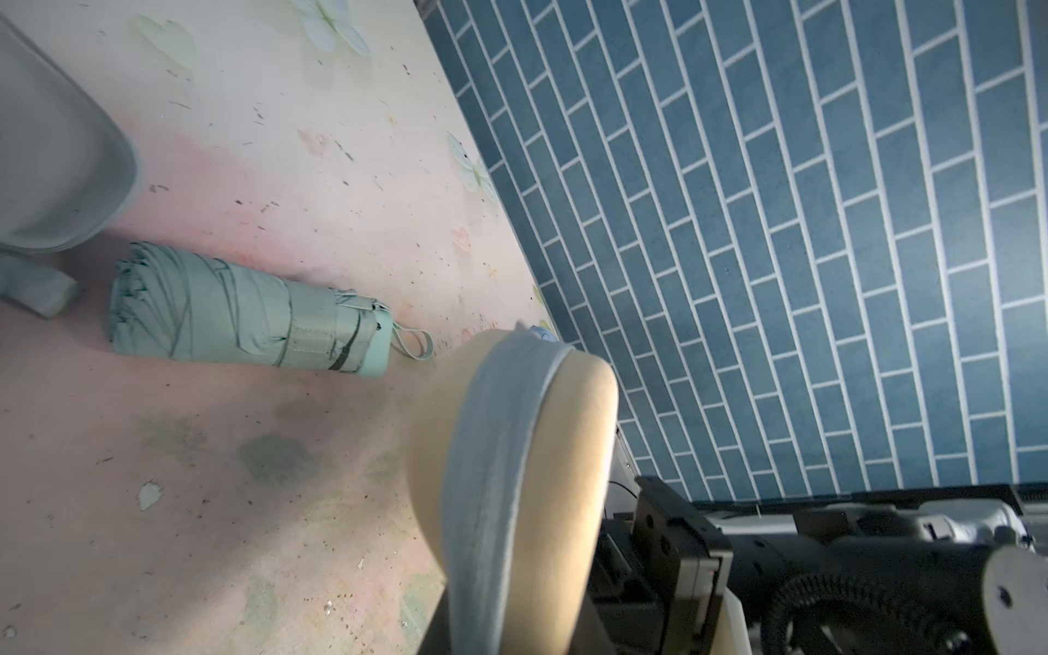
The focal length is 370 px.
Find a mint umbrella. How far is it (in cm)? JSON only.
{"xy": [249, 309], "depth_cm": 22.1}
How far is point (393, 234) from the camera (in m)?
0.387
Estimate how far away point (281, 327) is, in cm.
23.6
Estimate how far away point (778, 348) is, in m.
0.590
